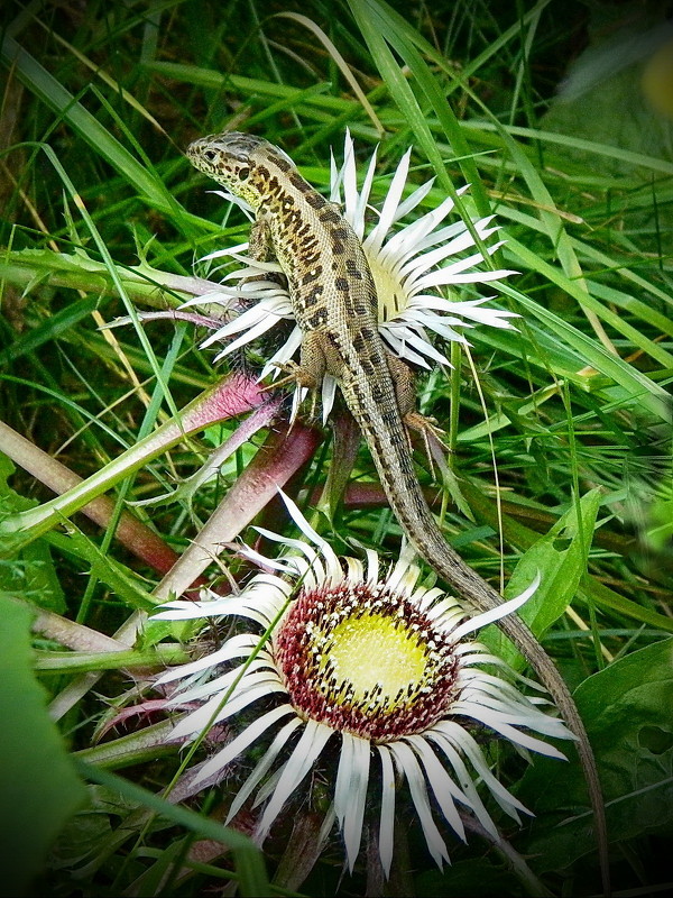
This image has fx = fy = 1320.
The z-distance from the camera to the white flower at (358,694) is 22.5 cm.
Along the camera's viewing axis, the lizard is 25.5 cm out.
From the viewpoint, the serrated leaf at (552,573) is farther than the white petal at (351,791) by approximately 3.8 cm.
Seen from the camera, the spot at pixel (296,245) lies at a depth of 26.8 cm.
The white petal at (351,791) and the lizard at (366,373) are 8.1 cm apart.
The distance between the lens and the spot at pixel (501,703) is 22.9 cm.
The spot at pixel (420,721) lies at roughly 22.8 cm from the camera.
